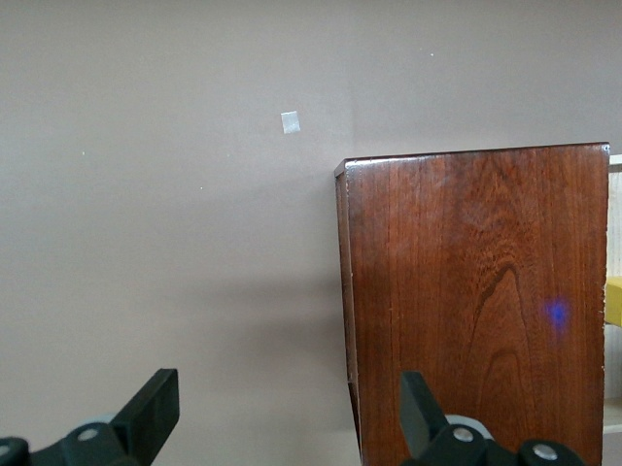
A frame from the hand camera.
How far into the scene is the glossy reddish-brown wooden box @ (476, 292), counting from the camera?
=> 377 mm.
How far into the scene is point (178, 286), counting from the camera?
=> 591 mm.
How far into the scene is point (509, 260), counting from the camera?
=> 373 mm.
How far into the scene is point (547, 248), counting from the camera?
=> 372 mm.
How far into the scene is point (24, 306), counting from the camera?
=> 593 mm.
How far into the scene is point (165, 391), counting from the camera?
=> 139 mm.
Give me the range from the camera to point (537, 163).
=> 363 mm.
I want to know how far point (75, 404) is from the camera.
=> 613 mm.
